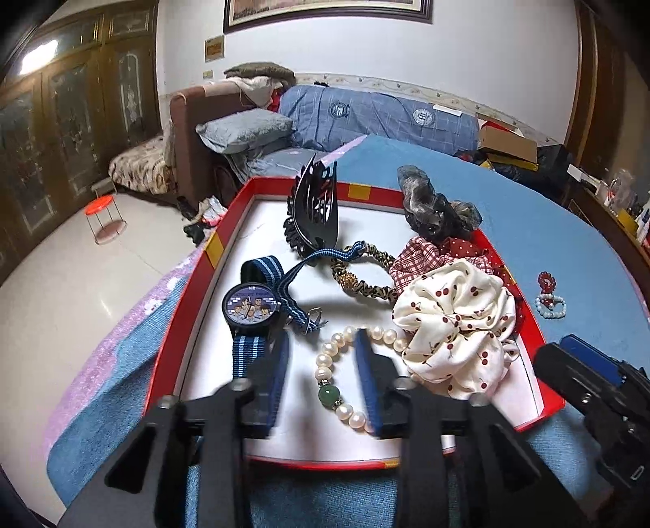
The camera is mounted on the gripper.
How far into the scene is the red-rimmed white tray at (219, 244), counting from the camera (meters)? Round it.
0.19
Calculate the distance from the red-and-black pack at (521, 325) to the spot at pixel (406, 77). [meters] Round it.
No red-and-black pack in view
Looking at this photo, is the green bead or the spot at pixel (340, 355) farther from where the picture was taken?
spot at pixel (340, 355)
